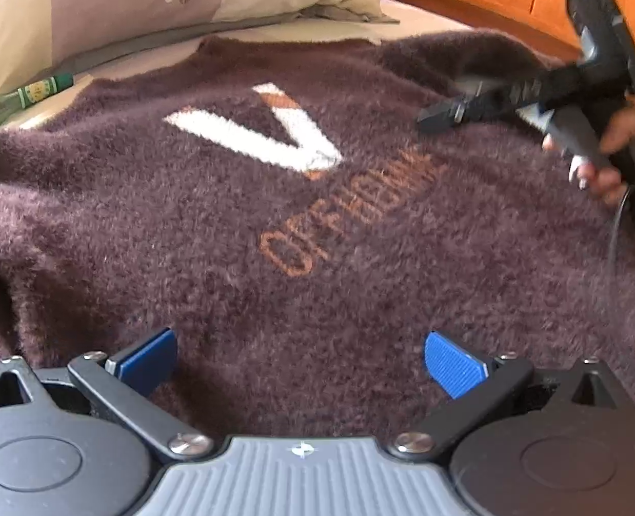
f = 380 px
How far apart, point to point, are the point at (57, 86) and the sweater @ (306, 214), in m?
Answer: 0.364
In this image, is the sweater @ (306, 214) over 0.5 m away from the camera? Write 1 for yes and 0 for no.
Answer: 0
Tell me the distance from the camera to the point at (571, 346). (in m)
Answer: 0.161
